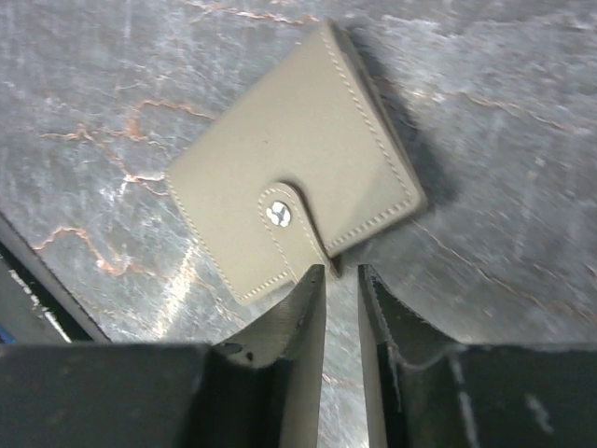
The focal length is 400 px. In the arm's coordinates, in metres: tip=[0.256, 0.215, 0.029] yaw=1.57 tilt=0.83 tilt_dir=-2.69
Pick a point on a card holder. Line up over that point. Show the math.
Card holder: pixel (293, 181)
Where the gripper would land: (362, 260)
Offset right in the picture ≈ -0.020 m
Offset up in the picture ≈ 0.033 m
Picture right, in the arm's axes = (cos(yaw), sin(yaw)) = (cos(1.57), sin(1.57)) = (0.001, 1.000)
Picture up, in the arm's axes = (-sin(yaw), cos(yaw)) = (-1.000, 0.001)
Move = offset right × picture right + offset up × picture up = -0.020 × (0.001, 1.000) + 0.033 × (-1.000, 0.001) = (-0.033, -0.020) m
Target = tip + move = (0.256, 0.215) + (-0.033, -0.020) = (0.223, 0.195) m
Distance to move = √((-0.033)² + (-0.020)²) = 0.039 m
Lined up before the move (within 0.02 m)? 0.039 ≥ 0.02, so no
